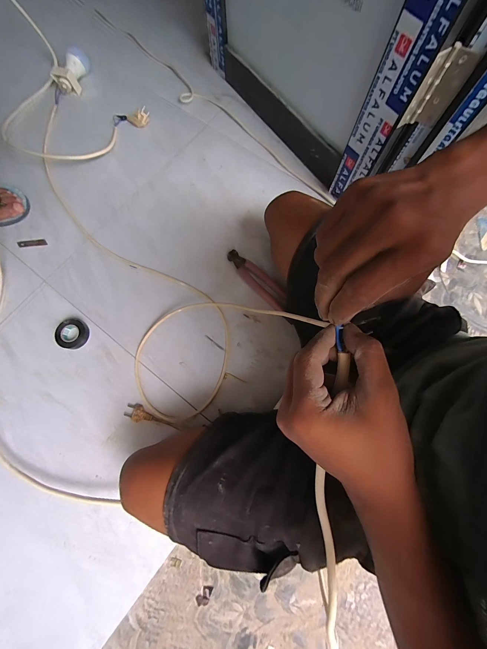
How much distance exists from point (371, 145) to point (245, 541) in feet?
2.28

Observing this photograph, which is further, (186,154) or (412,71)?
(186,154)

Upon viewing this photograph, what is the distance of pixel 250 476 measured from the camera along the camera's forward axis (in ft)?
1.16

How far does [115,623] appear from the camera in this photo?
45.2cm

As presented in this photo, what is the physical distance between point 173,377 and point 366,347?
0.45m

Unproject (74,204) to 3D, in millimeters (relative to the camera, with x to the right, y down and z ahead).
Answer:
(-441, -314, 672)

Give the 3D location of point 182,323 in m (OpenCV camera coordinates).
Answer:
(-0.137, -0.003, 0.579)

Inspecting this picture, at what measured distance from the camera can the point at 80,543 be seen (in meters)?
0.49

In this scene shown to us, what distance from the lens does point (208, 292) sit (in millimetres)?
608

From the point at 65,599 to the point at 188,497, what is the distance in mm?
381

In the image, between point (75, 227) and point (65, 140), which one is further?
point (65, 140)

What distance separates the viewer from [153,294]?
60.4cm

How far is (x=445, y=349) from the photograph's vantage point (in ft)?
1.10

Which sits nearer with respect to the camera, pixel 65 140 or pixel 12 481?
pixel 12 481

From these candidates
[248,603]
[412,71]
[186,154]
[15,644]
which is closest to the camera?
[412,71]

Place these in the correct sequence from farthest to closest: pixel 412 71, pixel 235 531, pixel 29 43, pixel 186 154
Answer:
pixel 29 43 → pixel 186 154 → pixel 412 71 → pixel 235 531

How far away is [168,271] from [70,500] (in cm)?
50.5

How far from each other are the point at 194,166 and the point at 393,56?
1.566 ft

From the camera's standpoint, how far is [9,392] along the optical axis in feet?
1.81

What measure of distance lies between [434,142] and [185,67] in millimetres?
771

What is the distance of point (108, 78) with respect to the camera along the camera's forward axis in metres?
0.80

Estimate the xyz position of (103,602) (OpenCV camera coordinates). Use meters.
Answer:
(-0.252, 0.499, 0.463)

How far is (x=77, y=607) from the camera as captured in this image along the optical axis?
0.47 m
